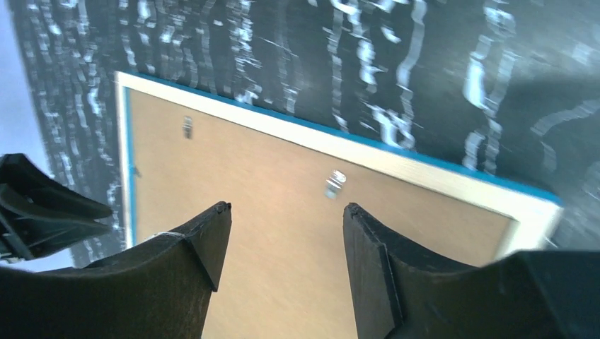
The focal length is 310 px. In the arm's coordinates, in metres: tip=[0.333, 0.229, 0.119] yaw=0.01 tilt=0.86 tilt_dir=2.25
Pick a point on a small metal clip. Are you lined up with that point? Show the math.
Small metal clip: at (336, 180)
Spot straight below the gripper: (363, 171)
Gap right in the picture ≈ -0.022 m
Gap up in the picture ≈ -0.011 m
Picture right, in the arm's axes = (cos(yaw), sin(yaw)) = (cos(0.01), sin(0.01)) = (1.000, 0.010)
Picture up, in the arm's axes = (-sin(yaw), cos(yaw)) = (-0.010, 1.000)
Move = gap right * picture right + gap up * picture up = -0.022 * (1.000, 0.010) + (-0.011) * (-0.010, 1.000) = (-0.022, -0.011) m
New position = tip + move = (0.333, 0.229) + (-0.022, -0.011) = (0.311, 0.218) m
Length of the move = sqrt((-0.022)^2 + (-0.011)^2) = 0.025 m
Lined up (within 0.02 m)? 0.025 >= 0.02, so no
